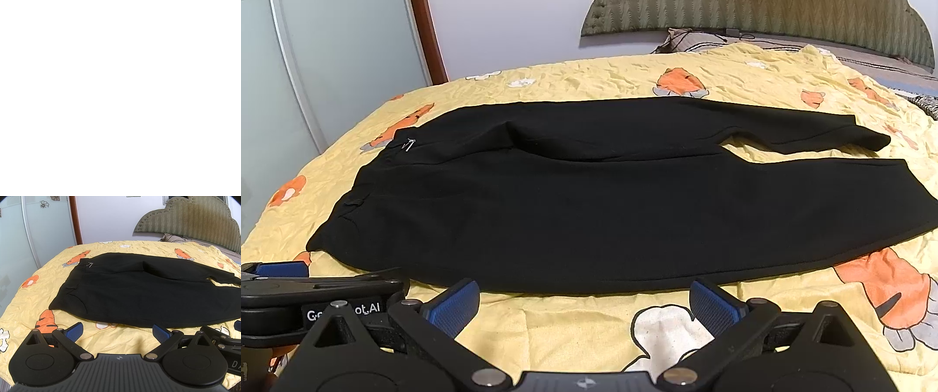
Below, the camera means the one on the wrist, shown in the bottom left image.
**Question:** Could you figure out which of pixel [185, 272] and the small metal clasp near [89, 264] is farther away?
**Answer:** My answer is the small metal clasp near [89, 264].

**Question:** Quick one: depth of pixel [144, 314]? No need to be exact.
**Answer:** It's about 21 cm away.

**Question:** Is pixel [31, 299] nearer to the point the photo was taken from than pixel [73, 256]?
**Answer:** Yes.

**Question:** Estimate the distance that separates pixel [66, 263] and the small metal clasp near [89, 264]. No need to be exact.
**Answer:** About 16 cm.

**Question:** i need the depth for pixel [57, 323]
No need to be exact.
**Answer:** The camera is 20 cm from pixel [57, 323].

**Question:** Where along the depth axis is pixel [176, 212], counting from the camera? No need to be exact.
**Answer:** Around 91 cm.

